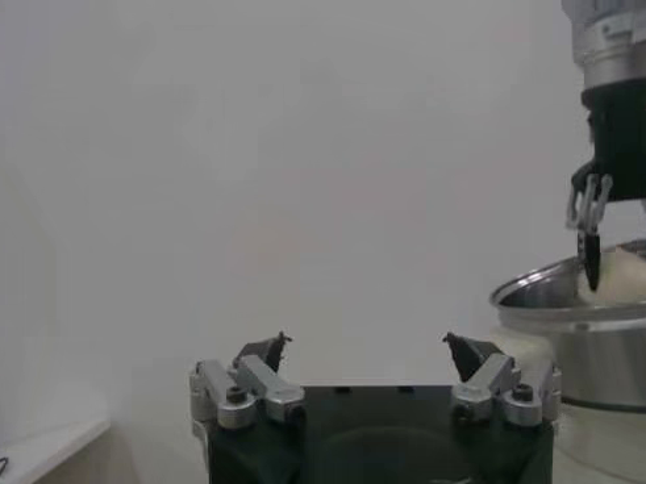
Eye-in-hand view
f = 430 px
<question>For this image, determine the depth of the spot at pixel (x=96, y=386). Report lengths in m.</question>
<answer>0.739</answer>
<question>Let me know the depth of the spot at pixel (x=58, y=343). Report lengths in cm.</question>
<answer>73.9</answer>
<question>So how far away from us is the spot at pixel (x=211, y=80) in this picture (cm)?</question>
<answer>70.8</answer>
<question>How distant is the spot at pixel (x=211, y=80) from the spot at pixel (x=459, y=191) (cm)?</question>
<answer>43.9</answer>
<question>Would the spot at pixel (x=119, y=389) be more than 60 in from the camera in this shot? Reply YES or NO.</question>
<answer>NO</answer>
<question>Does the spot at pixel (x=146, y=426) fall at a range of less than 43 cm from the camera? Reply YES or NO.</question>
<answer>NO</answer>
